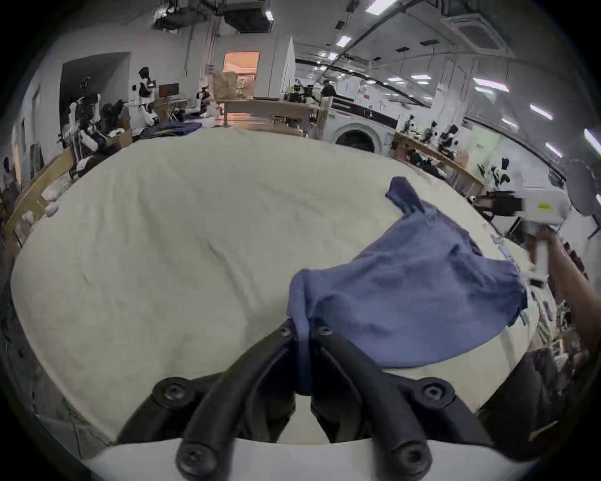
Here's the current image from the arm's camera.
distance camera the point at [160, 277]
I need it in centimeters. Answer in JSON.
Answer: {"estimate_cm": 16.8}
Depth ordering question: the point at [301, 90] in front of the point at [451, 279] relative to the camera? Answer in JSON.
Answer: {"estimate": false}
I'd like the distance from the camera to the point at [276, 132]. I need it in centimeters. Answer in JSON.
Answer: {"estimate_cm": 145.8}
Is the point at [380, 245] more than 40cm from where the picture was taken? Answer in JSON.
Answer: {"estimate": false}
